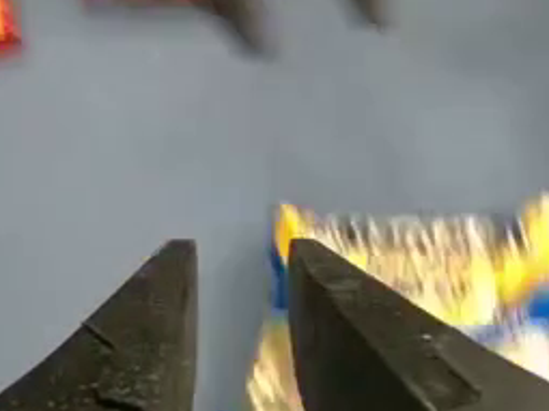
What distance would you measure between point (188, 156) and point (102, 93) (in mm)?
67

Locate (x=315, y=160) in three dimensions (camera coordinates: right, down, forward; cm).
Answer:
(1.9, -2.3, 35.4)

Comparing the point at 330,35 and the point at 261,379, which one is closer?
the point at 261,379

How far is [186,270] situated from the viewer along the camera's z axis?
0.311ft

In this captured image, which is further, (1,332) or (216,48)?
(216,48)

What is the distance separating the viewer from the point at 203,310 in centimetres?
30.9

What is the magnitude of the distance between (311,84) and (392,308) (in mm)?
308

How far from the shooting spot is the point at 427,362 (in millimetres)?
72

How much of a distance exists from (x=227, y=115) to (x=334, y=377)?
292 mm

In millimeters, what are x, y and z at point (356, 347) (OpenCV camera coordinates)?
(9, 16, 80)

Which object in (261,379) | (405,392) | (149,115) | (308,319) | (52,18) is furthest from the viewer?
(52,18)

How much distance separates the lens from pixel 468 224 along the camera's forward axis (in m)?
0.329

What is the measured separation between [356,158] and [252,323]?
0.102m

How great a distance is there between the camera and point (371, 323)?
8.0 cm

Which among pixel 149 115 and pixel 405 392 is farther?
pixel 149 115

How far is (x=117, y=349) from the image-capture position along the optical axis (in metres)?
0.070

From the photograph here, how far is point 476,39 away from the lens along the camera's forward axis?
40.2 cm

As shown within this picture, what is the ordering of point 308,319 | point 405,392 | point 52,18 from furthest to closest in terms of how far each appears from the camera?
1. point 52,18
2. point 308,319
3. point 405,392

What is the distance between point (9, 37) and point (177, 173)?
139 millimetres

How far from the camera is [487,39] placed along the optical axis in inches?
15.80

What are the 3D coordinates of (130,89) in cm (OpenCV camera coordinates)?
(-8.1, -6.5, 38.1)

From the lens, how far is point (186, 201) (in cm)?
34.0

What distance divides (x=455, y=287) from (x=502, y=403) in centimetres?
22.1
